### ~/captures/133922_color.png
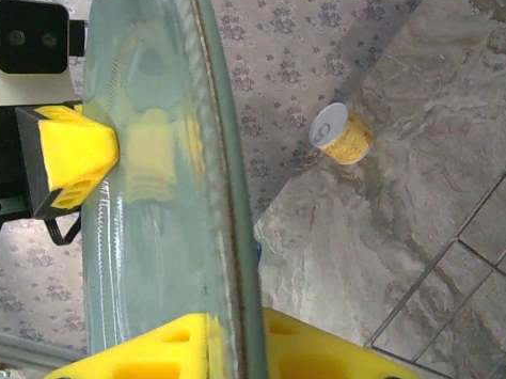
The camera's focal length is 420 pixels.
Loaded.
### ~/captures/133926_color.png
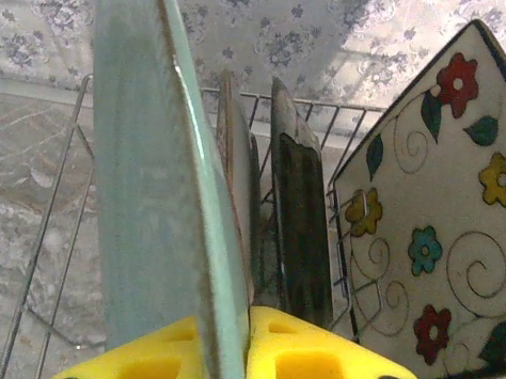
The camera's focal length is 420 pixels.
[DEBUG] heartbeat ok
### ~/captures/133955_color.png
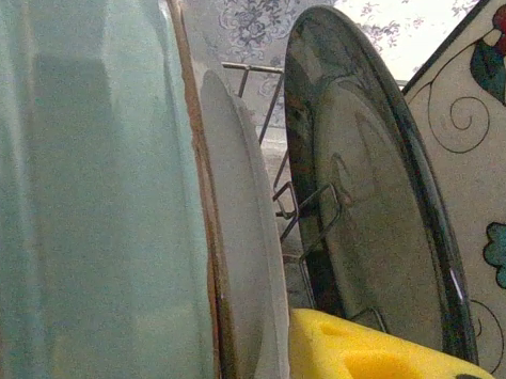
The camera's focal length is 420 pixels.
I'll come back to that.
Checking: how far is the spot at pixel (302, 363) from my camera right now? ~8.1 cm
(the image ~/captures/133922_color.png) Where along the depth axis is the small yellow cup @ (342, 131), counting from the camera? ~60.6 cm
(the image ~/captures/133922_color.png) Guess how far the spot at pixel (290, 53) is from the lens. ~71.7 cm
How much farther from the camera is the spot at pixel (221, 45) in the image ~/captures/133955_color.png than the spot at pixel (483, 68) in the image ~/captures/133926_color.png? 7.7 cm
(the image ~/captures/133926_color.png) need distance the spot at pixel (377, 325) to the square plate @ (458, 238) ~10.6 cm
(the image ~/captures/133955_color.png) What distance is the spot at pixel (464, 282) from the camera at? ~10.7 cm
